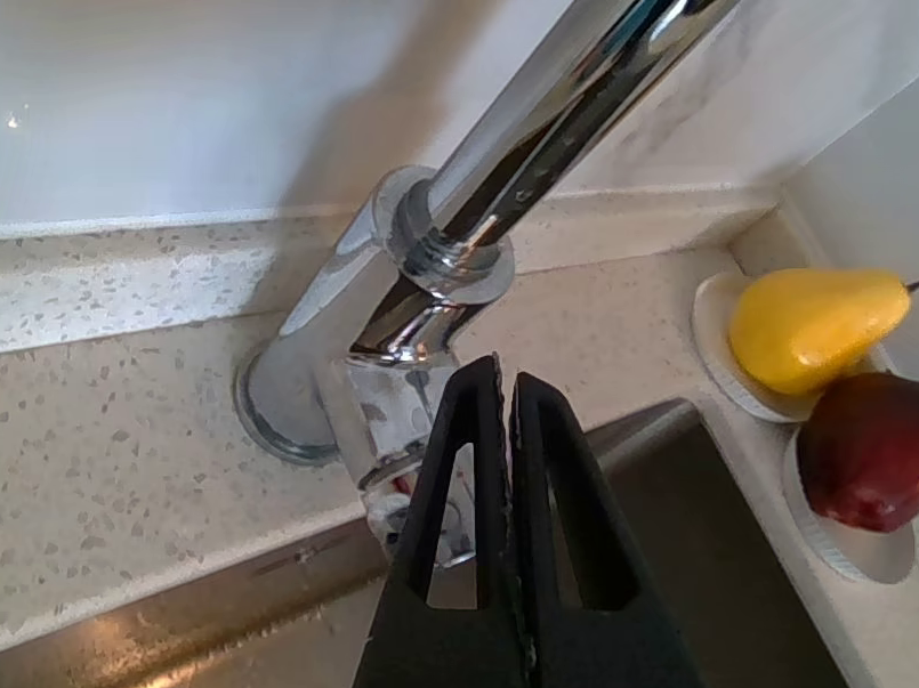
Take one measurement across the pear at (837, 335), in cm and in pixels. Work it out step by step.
Actual span: about 6.3 cm
Edges: (837, 268), (837, 377)
Apparent span = 377 - 268 = 109 px
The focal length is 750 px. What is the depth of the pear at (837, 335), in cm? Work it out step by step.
Depth = focal length * actual span / apparent span = 750 * 6.3 / 109 = 43.3 cm
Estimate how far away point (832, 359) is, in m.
0.426
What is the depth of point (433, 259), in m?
0.216
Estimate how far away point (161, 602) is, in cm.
26.5
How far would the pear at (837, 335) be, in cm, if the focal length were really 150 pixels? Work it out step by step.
Depth = focal length * actual span / apparent span = 150 * 6.3 / 109 = 8.7 cm
